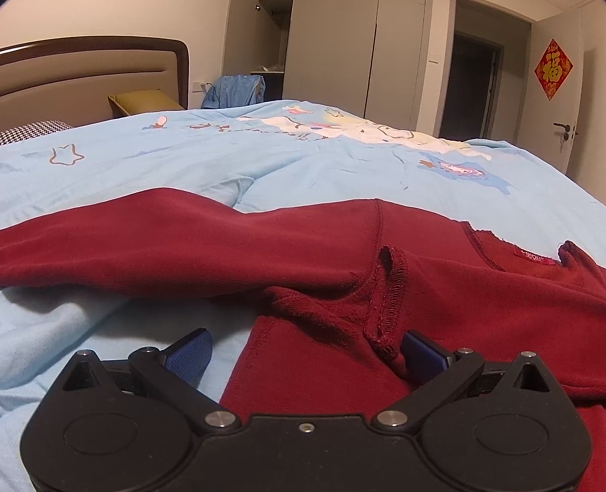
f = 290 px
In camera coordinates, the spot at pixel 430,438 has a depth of 1.9in.
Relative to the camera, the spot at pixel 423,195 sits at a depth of 15.9in.
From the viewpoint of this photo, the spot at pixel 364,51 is 87.9in away.
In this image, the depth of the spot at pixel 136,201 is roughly 8.5in.
